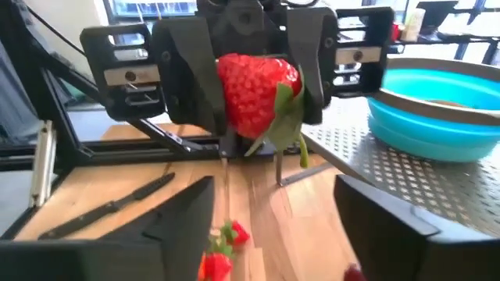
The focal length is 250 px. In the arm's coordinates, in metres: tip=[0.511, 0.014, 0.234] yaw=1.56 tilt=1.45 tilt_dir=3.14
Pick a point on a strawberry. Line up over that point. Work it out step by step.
Strawberry: at (257, 84)
Where the gripper would land: (279, 182)
Offset right in the picture ≈ -0.008 m
Offset up in the picture ≈ 0.003 m
Picture right, in the arm's axes = (cos(yaw), sin(yaw)) = (cos(1.56), sin(1.56)) = (0.011, 1.000)
Picture up, in the arm's axes = (-sin(yaw), cos(yaw)) = (-1.000, 0.011)
Move = offset right × picture right + offset up × picture up = -0.008 × (0.011, 1.000) + 0.003 × (-1.000, 0.011) = (-0.003, -0.008) m
New position = tip + move = (0.511, 0.014) + (-0.003, -0.008) = (0.508, 0.006) m
Length of the move = √((-0.003)² + (-0.008)²) = 0.009 m
Lined up before moving (within 0.02 m)? 0.009 < 0.02, so yes
